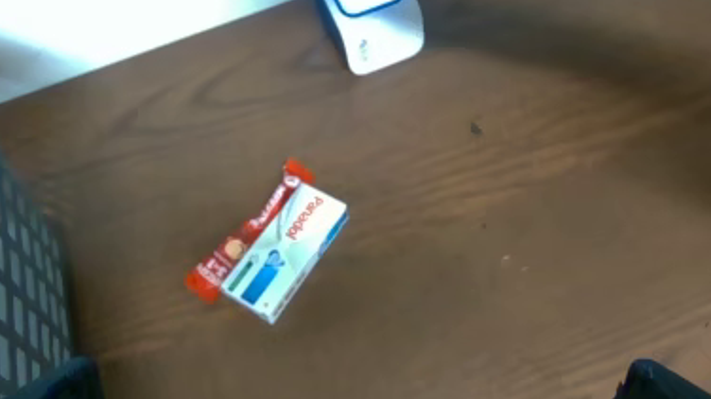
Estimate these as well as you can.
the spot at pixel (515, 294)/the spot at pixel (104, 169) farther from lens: The spot at pixel (104, 169)
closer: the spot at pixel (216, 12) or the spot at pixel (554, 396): The spot at pixel (554, 396)
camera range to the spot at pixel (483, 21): 68.7 cm
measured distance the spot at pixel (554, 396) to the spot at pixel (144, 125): 47.6 cm
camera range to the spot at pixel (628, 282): 51.8 cm
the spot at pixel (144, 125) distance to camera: 65.2 cm
